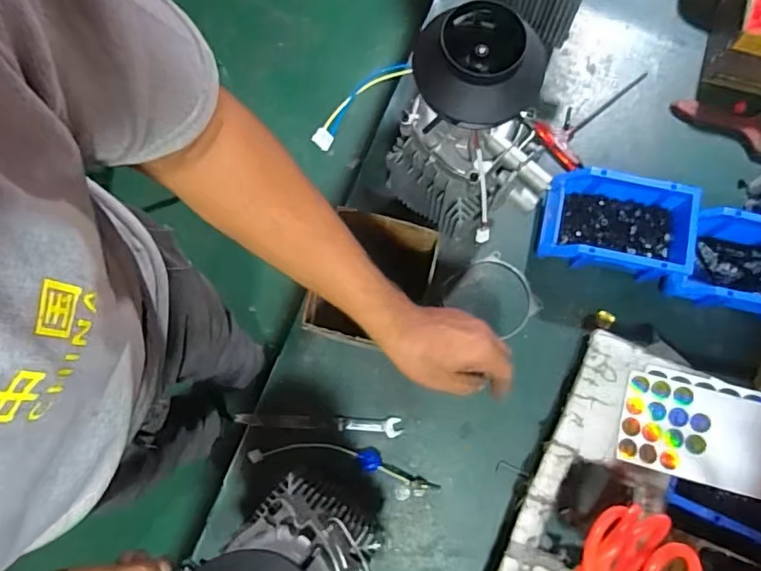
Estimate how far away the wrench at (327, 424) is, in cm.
66.3
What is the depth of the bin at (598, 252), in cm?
68.5
